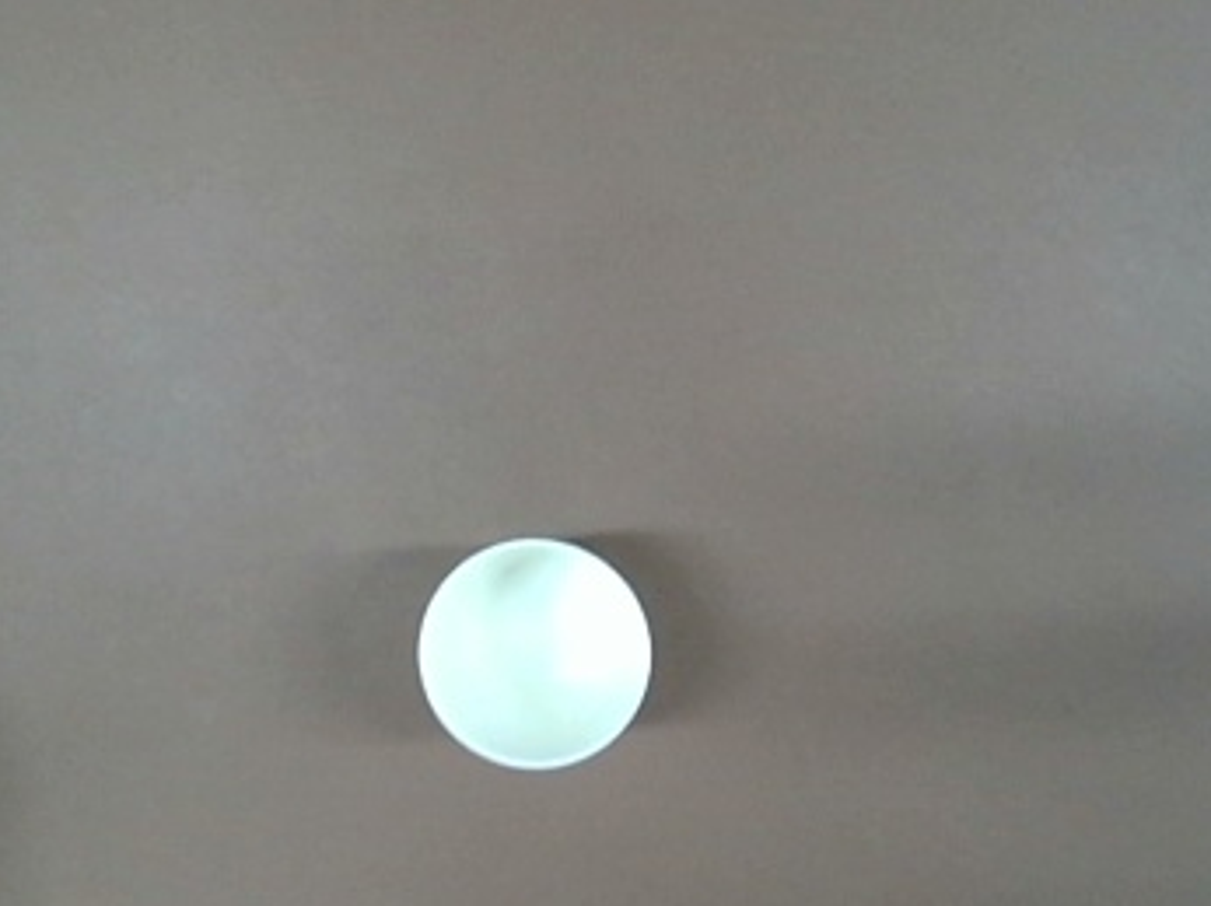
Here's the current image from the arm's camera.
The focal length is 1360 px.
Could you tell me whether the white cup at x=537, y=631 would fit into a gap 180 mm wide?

Yep.

